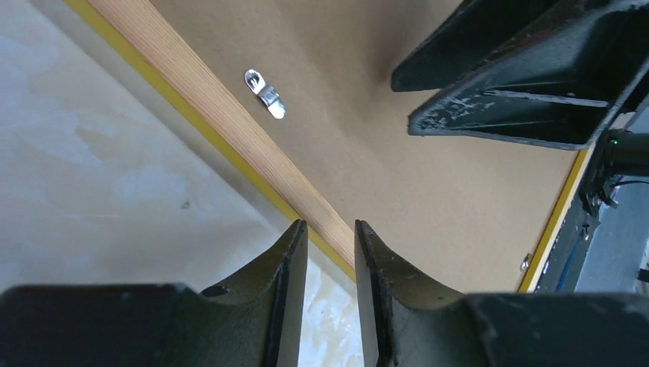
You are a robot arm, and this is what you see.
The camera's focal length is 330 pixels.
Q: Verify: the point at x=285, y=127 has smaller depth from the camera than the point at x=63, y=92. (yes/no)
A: no
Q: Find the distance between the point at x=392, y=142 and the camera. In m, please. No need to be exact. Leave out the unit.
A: 0.21
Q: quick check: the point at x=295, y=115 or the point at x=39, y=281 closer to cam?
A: point at x=39, y=281
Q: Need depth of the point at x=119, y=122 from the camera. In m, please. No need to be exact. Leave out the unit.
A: 0.12
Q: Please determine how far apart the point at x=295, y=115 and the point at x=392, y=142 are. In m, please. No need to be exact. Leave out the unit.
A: 0.08
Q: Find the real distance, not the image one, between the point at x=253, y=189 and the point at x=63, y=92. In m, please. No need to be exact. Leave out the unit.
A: 0.08
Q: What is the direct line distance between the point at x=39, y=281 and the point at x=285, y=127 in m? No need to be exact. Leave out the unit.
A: 0.11
